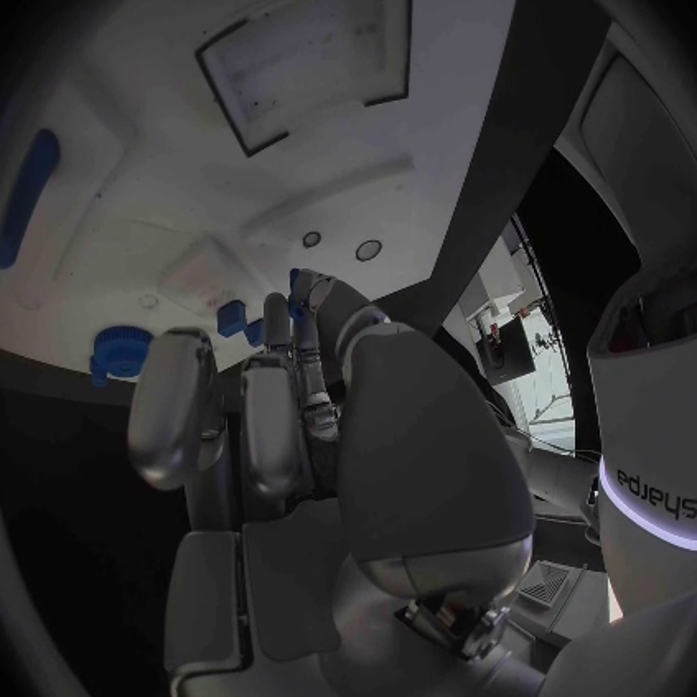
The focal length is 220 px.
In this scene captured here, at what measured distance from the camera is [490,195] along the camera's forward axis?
0.534 ft

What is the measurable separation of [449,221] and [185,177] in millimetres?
202

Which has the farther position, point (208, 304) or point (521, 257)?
point (521, 257)

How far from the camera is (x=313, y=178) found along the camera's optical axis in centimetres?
10.9

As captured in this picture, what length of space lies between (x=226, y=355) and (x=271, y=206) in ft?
0.59

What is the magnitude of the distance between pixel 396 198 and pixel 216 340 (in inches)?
7.70

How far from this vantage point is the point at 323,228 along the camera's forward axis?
138 millimetres

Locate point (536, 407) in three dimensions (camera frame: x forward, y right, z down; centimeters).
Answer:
(293.1, 324.1, 77.7)

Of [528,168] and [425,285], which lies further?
[425,285]

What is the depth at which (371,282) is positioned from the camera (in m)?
0.23

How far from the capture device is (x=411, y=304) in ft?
1.09

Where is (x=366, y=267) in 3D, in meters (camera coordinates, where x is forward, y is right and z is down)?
(0.197, 0.016, -0.059)

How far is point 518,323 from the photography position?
138.1 cm

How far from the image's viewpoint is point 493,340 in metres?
1.57

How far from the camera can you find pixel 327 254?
0.16 metres

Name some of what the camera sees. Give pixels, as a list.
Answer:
- small blue peg [297, 308]

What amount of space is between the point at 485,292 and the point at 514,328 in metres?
0.39

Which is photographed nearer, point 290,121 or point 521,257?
point 290,121
